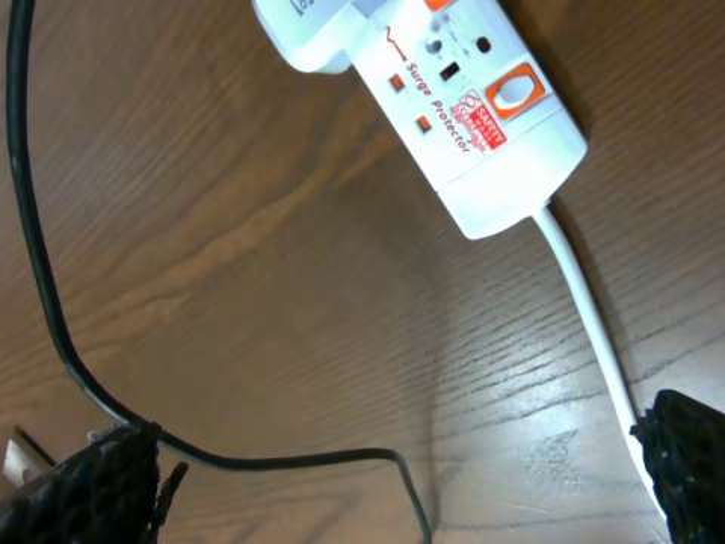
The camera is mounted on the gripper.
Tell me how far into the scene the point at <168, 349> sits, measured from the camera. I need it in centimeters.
38.4 cm
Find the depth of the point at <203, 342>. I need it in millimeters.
364 mm
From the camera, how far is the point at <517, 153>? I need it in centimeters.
20.7 cm
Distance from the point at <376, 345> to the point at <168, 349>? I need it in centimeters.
18.1 cm
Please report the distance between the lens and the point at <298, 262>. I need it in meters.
0.304 m
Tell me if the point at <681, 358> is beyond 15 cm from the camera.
yes
